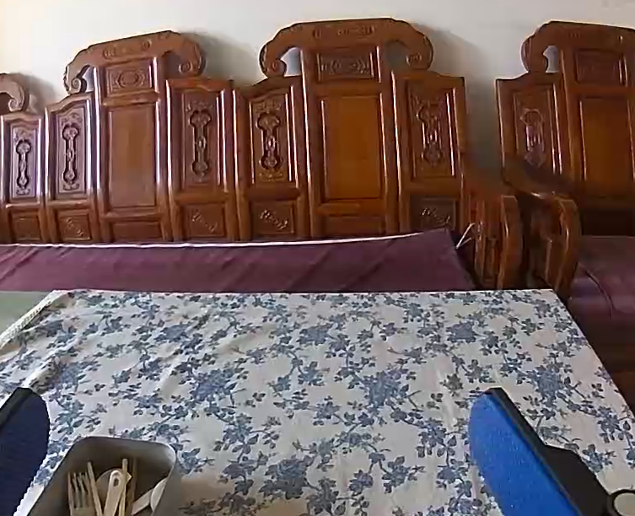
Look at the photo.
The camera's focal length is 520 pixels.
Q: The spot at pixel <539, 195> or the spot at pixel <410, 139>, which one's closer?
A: the spot at pixel <539, 195>
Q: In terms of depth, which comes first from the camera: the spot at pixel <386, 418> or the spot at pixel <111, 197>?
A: the spot at pixel <386, 418>
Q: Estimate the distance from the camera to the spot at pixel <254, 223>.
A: 5.2 feet
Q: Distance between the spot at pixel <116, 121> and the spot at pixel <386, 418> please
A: 4.6 feet
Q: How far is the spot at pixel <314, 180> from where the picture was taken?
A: 5.0 feet
